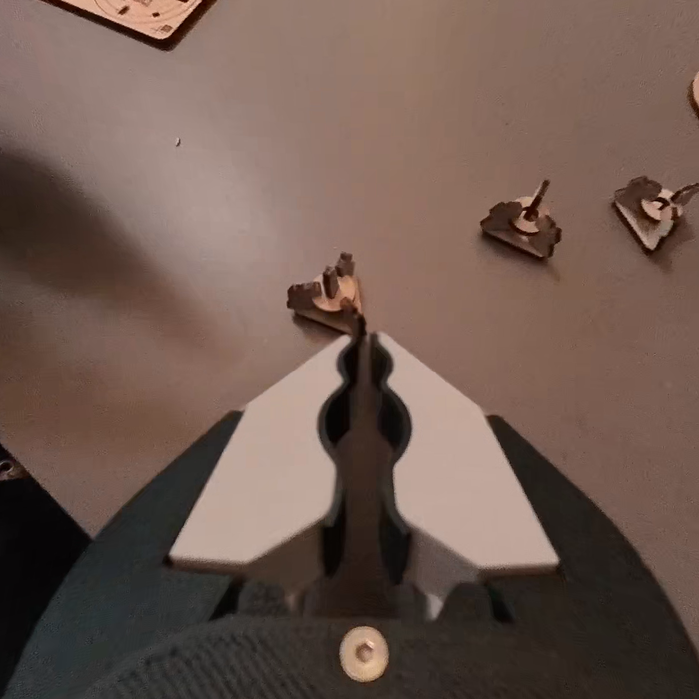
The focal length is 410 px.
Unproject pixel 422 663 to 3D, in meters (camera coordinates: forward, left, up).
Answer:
(0.046, -0.009, -0.038)

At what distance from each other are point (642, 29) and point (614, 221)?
0.426 feet

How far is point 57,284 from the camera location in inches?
6.68

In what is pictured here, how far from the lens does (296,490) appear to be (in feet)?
0.245

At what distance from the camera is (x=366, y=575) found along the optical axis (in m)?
0.132

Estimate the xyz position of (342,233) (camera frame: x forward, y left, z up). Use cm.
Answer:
(17.9, 0.2, 4.9)

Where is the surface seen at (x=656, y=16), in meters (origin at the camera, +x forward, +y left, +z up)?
(0.229, -0.170, 0.182)

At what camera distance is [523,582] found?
0.058 meters

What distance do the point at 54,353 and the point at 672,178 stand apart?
0.910 feet

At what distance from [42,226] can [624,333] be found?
24.5 centimetres

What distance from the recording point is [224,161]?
0.629 ft

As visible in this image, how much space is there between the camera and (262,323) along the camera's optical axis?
0.164 meters

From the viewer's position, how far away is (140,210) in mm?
182

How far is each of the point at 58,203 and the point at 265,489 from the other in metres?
0.175

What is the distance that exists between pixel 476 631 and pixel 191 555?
4.4cm

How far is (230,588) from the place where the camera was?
0.060 meters

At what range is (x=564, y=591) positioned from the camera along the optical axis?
2.24 inches
